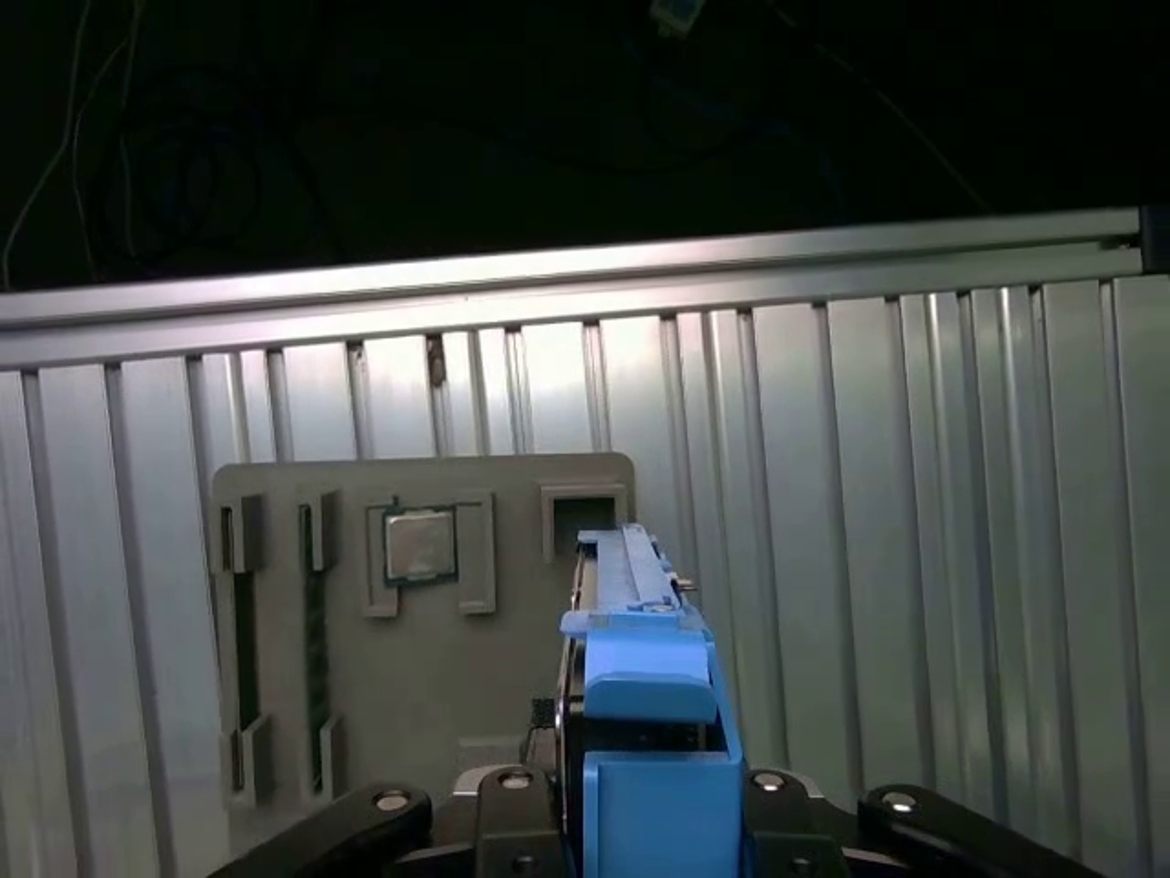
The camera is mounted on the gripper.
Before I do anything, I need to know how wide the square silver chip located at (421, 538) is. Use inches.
1.3 in
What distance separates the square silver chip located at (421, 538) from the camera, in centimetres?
35.0 cm
